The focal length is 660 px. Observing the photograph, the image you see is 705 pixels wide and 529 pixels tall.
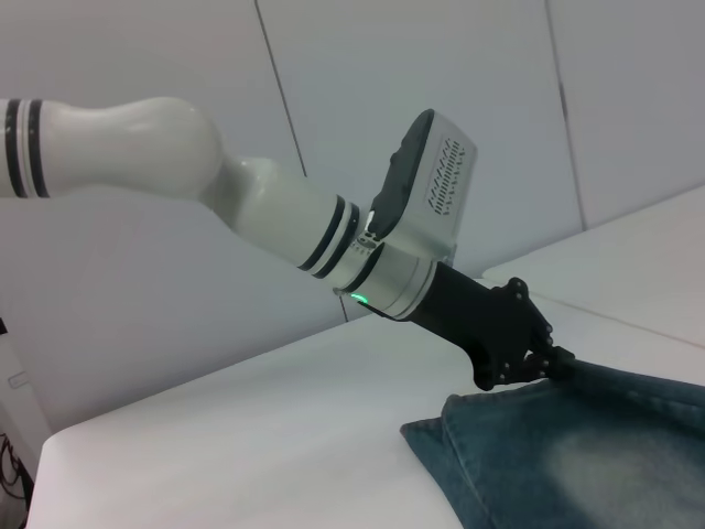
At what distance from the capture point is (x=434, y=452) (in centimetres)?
51.9

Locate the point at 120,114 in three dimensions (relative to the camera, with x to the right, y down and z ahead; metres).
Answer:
(-0.146, -0.093, 0.411)

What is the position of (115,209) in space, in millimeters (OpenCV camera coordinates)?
(-276, -64, 759)

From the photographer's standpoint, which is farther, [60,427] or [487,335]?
[60,427]

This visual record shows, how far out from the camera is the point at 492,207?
0.910m

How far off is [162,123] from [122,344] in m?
0.463

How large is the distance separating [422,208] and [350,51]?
0.452 metres

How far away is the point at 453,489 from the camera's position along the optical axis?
467mm

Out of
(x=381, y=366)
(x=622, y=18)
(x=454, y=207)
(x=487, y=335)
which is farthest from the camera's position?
(x=622, y=18)

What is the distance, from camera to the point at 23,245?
74.1 cm

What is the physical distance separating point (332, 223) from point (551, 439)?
0.229 metres

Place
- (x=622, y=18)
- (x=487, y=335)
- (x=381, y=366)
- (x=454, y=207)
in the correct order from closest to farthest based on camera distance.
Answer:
(x=454, y=207), (x=487, y=335), (x=381, y=366), (x=622, y=18)

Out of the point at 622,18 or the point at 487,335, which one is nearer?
the point at 487,335

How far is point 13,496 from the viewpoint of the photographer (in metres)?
1.995

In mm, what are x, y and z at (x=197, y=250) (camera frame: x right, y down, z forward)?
(-194, -19, 801)

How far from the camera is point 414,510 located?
1.543ft

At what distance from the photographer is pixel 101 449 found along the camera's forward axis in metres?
0.710

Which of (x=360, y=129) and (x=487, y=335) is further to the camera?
(x=360, y=129)

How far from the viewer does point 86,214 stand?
2.465 ft

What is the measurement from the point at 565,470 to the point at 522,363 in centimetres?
9.1

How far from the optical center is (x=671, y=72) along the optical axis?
0.943m

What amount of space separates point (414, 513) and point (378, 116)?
506 mm

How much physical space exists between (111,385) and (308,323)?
9.85 inches
